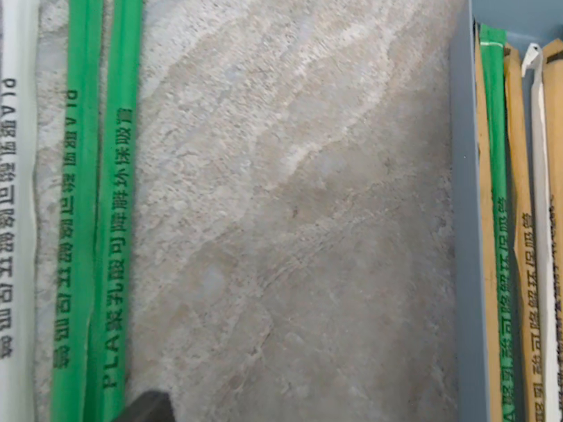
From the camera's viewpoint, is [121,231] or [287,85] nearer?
[121,231]

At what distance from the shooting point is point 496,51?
20.2 centimetres

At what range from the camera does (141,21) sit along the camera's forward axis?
0.688 ft

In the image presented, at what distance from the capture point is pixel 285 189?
0.194 meters

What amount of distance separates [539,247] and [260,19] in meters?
0.155

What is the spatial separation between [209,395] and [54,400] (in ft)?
0.145

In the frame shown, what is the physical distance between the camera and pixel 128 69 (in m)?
0.198

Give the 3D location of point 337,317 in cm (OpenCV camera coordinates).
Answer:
(2.2, 3.7, 18.2)

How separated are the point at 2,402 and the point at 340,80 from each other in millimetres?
154

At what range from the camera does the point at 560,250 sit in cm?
17.5

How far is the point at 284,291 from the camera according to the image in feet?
0.606

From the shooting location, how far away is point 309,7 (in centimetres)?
21.5

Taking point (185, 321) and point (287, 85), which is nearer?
point (185, 321)

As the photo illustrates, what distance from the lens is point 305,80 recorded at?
0.675ft

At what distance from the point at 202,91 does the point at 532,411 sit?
0.173 meters

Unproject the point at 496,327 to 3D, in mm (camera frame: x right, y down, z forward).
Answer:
(81, 42, 170)

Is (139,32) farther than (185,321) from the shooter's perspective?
Yes

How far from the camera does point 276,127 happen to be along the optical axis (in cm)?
20.0

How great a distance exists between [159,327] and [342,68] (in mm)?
120

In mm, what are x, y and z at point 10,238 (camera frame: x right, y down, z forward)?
(-86, 6, 186)

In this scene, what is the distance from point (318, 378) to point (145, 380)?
56 millimetres
